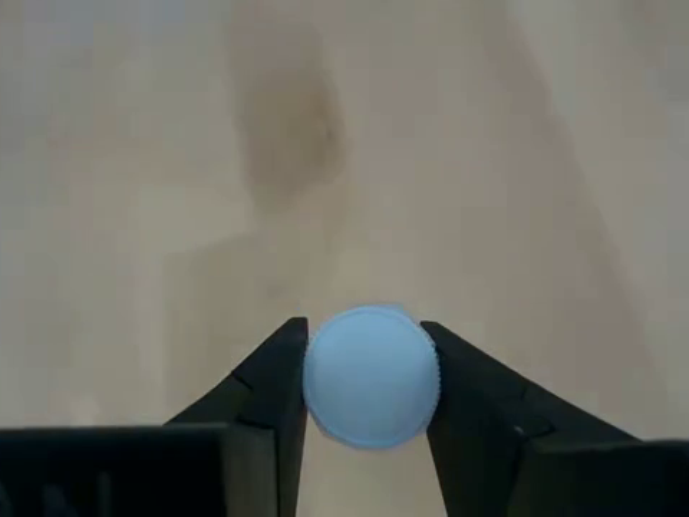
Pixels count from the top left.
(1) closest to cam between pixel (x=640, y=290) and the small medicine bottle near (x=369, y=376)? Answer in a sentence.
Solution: Pixel (x=640, y=290) and the small medicine bottle near (x=369, y=376) differ in depth, and the closer of them is the small medicine bottle near (x=369, y=376).
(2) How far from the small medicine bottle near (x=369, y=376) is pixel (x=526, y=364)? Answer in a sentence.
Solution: The distance from pixel (x=526, y=364) to the small medicine bottle near (x=369, y=376) is 11.7cm.
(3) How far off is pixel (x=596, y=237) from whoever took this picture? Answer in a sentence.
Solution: Pixel (x=596, y=237) sits 19.1cm from the camera.
